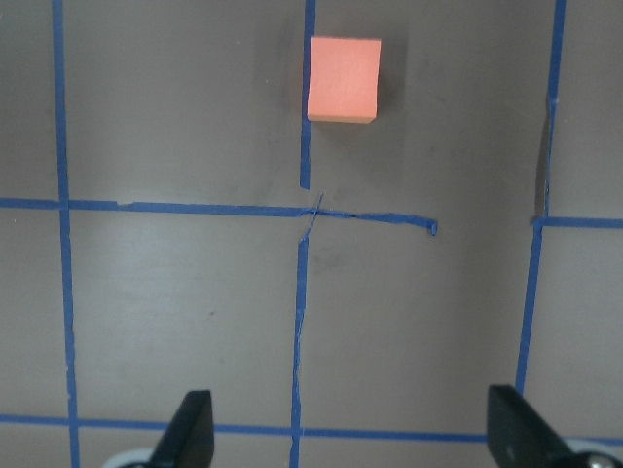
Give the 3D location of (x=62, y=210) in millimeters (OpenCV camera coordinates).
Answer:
(-260, -21, 459)

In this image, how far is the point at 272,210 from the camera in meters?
0.46

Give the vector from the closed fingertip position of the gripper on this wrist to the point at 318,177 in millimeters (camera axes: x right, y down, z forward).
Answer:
(-9, -113, 294)

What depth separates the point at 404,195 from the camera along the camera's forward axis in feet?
1.49

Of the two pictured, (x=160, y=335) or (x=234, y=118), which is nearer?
(x=234, y=118)

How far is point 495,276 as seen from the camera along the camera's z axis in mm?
468

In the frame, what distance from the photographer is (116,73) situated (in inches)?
17.22

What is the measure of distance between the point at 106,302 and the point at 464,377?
391 millimetres

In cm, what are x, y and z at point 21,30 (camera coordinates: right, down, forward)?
(-28.5, -19.3, 43.1)

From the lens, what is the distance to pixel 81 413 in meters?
0.50

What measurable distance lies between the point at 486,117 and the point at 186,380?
1.364ft

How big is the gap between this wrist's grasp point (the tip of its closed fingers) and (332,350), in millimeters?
329

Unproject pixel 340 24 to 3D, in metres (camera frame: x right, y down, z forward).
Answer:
(0.022, -0.198, 0.432)

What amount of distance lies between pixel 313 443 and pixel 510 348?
0.24 meters

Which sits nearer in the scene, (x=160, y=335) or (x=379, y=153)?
(x=379, y=153)

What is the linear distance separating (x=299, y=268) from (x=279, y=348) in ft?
0.30

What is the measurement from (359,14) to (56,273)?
404mm

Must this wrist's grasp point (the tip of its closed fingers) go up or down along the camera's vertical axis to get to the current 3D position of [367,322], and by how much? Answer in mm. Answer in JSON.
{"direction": "down", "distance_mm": 37}

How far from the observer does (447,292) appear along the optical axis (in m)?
0.47

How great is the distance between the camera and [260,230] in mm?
462

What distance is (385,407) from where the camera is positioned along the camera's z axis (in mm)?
491

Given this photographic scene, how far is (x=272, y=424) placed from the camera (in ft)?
1.63

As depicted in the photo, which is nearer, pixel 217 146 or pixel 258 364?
pixel 217 146

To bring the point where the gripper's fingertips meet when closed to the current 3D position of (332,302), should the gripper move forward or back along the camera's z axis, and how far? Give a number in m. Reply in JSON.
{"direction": "forward", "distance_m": 0.314}

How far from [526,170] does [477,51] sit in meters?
0.13
